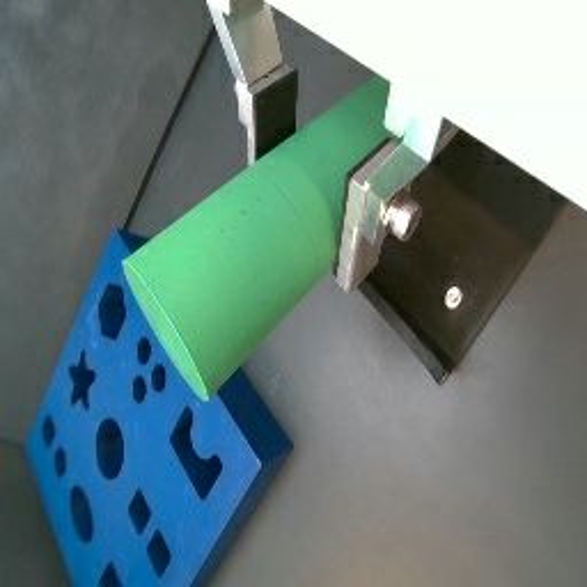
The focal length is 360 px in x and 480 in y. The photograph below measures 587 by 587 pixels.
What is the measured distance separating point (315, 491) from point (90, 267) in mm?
318

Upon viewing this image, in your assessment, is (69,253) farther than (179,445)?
Yes

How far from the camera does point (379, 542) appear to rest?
0.856 feet

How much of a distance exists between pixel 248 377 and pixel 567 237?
0.246 metres

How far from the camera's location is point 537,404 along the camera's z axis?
0.723 feet

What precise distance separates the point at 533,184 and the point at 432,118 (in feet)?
0.480

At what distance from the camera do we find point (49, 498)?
378 millimetres

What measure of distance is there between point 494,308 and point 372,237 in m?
0.152

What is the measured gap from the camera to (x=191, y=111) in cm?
37.9

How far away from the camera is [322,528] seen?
0.282 meters

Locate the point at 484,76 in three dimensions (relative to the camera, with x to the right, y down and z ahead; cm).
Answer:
(3.5, -2.9, 6.4)

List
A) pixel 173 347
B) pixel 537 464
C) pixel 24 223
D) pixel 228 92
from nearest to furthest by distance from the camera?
1. pixel 173 347
2. pixel 537 464
3. pixel 228 92
4. pixel 24 223

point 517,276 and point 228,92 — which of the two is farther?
point 228,92

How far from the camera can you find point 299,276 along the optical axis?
129 mm

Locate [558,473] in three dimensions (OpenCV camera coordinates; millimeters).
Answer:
(163, 80, 213)

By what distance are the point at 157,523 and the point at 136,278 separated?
24.9 cm

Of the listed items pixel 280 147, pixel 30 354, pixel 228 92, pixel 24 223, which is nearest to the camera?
pixel 280 147

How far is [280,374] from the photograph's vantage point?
1.013 feet

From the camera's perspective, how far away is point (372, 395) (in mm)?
270

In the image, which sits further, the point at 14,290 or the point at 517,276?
the point at 14,290

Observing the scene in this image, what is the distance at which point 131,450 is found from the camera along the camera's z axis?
0.320 m

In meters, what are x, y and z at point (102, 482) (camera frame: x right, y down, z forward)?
(-0.175, 0.133, 0.337)

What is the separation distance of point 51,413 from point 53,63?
10.65 inches
